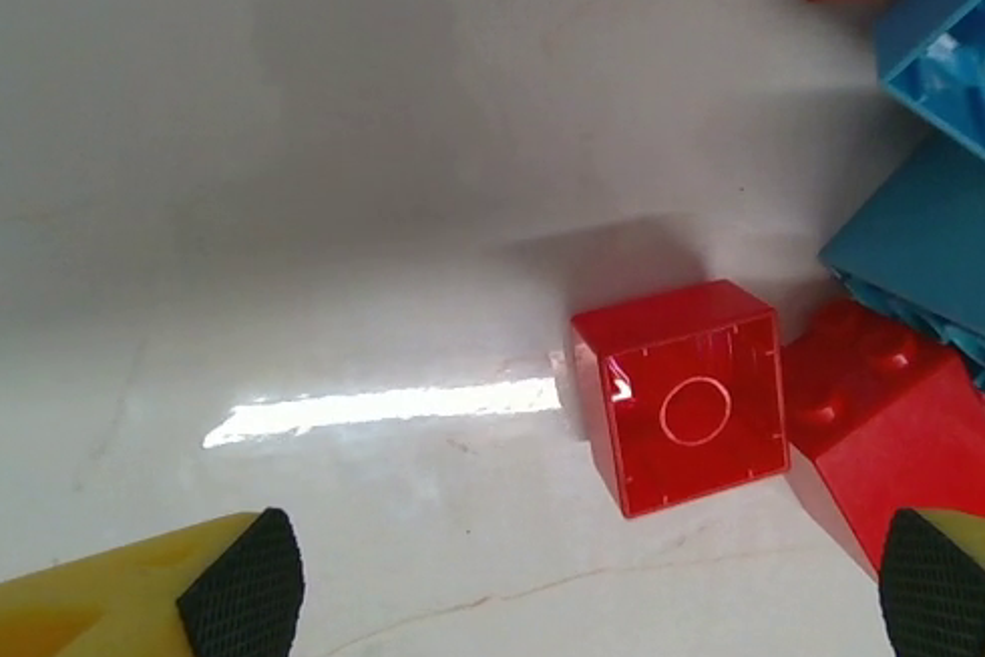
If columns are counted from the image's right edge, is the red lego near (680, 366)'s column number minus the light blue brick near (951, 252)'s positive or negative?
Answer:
positive
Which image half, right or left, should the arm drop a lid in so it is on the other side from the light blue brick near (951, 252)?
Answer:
left
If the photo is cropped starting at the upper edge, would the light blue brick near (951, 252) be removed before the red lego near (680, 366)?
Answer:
yes
